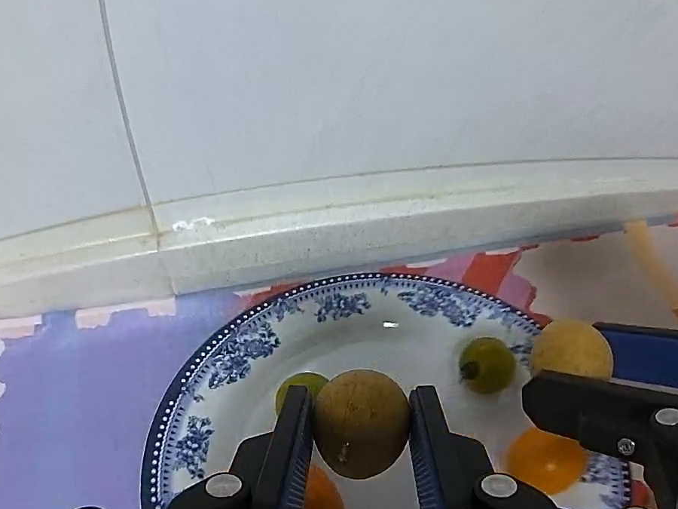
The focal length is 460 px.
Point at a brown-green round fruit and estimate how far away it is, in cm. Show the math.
Location: (484, 366)
Endpoints: (487, 337), (487, 394)
Size in pixels = 394 − 337 = 57 px
Real size ≈ 2.7 cm
Distance = focal length × real size / size in pixels = 460 × 2.7 / 57 = 21.8 cm
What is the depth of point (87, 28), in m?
0.147
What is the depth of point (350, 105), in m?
0.211
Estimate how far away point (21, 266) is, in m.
0.209
